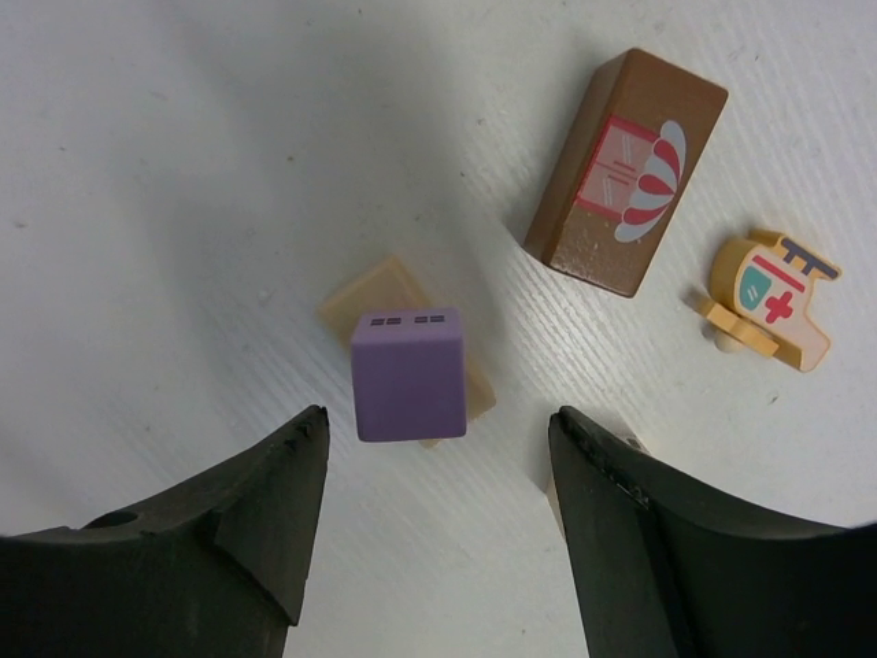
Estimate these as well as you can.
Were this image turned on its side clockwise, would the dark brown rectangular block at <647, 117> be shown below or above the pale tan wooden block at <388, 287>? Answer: Below
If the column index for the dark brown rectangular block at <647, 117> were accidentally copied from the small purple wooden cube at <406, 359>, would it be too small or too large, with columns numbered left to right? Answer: Too small
